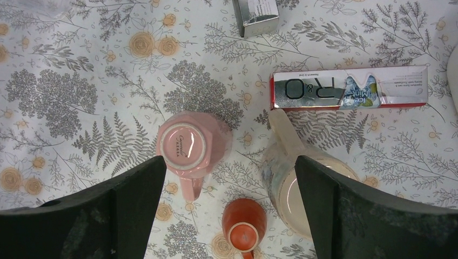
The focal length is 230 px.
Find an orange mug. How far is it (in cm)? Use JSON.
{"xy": [243, 214], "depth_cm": 30.3}
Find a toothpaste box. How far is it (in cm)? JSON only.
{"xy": [381, 87], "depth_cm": 28.4}
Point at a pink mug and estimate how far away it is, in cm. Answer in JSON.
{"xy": [194, 136], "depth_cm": 23.5}
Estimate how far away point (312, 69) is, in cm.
33.1
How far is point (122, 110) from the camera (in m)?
0.355
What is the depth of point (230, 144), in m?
0.341
